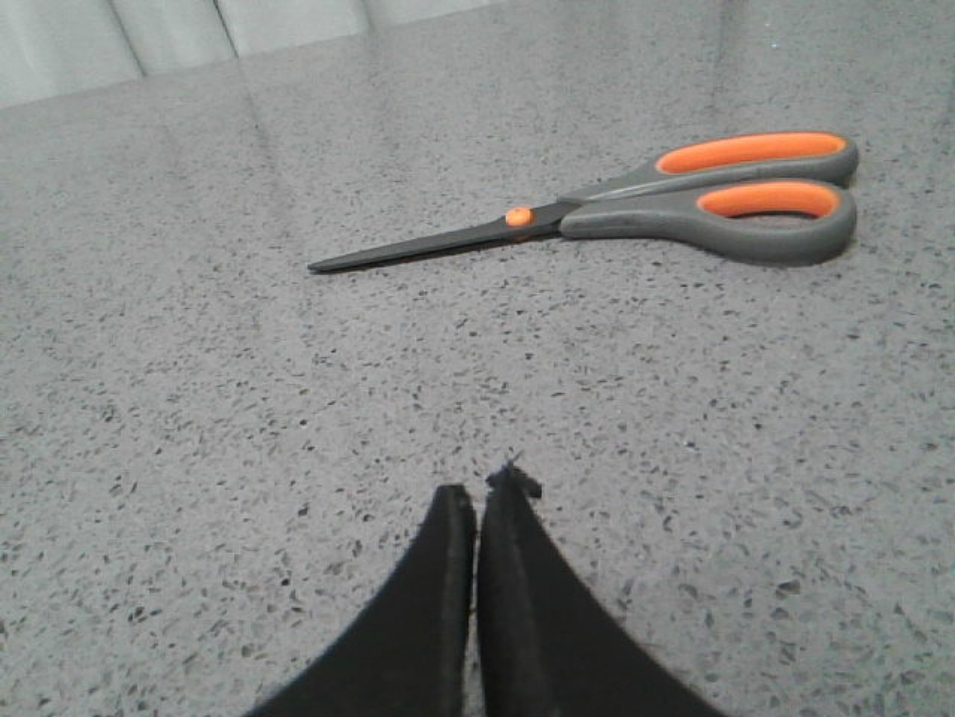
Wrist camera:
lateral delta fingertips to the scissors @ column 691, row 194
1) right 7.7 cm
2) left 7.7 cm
1) right 7.7 cm
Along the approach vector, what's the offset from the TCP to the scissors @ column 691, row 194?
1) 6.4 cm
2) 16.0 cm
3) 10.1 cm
2) 16.0 cm
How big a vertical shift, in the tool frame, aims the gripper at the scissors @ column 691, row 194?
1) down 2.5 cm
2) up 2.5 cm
2) up 2.5 cm
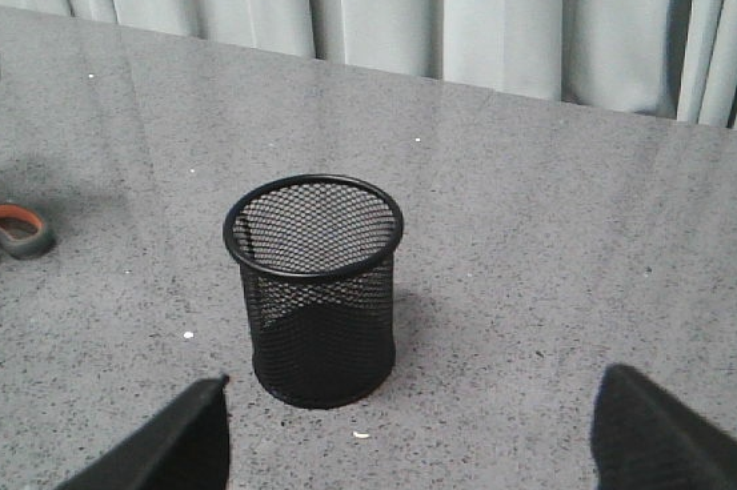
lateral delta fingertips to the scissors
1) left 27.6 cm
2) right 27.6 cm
1) left 27.6 cm
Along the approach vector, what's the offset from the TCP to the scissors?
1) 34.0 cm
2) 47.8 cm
1) 34.0 cm
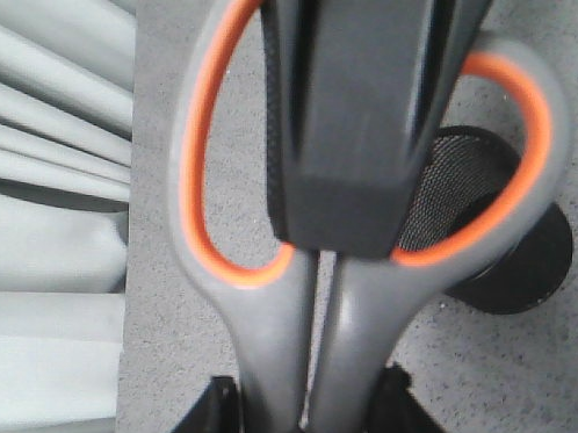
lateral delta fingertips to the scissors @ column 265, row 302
Left 0.7 cm
